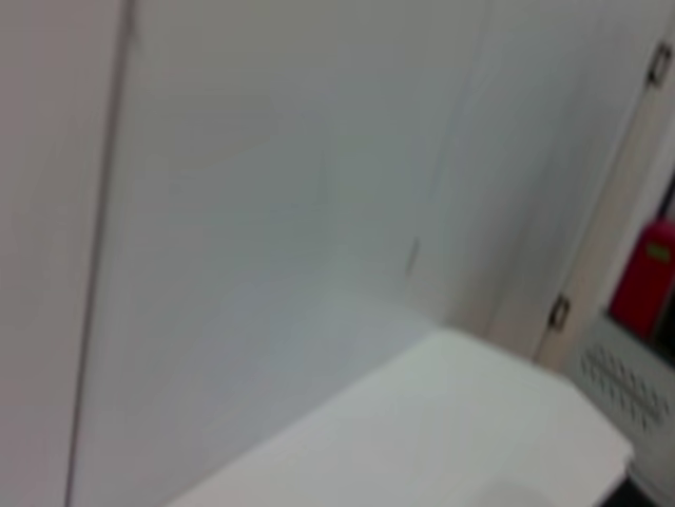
between the spot at pixel x=522, y=440 and the spot at pixel x=266, y=378 which is further from camera
The spot at pixel x=522, y=440.

between the spot at pixel x=382, y=106 and the spot at pixel x=531, y=276 which is further from camera
The spot at pixel x=531, y=276.

between the spot at pixel x=429, y=298 and the spot at pixel x=114, y=213 which is further from camera
The spot at pixel x=429, y=298.

How far is it from the spot at pixel x=531, y=276 over to the spot at pixel x=522, y=440? [inches]
18.6 in.

Camera-to-spot at pixel x=505, y=106 range? [inches]
27.4 in.

How far is the spot at pixel x=114, y=213 to the spot at pixel x=382, y=106? [inches]
9.6 in.

